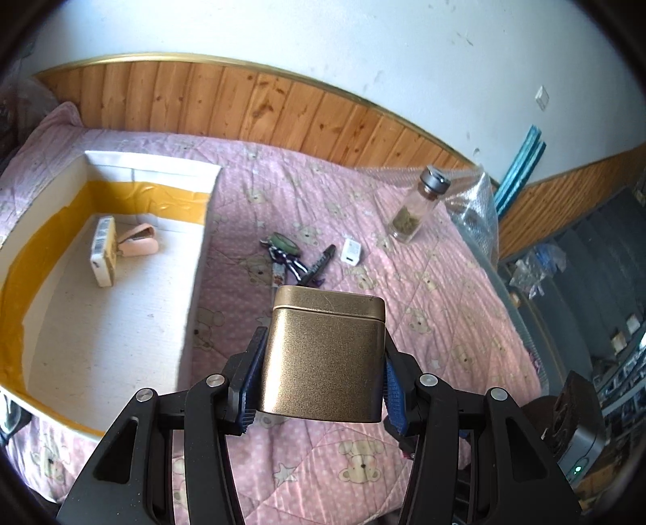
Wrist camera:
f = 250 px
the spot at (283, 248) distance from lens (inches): 15
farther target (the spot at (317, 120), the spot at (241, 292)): spot at (317, 120)
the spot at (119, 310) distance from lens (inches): 9
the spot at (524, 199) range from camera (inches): 38
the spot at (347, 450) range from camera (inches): 9
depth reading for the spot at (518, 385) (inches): 15
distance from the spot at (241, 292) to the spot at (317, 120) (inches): 21
